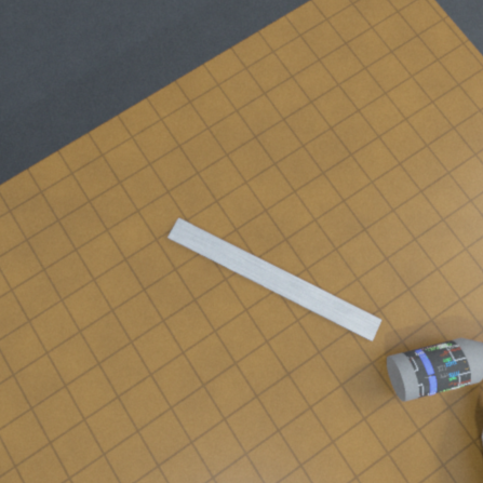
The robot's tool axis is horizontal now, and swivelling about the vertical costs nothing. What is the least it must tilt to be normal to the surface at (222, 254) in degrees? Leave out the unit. 90
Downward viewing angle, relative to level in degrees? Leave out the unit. 79
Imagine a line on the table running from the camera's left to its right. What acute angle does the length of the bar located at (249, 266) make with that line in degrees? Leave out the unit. 27
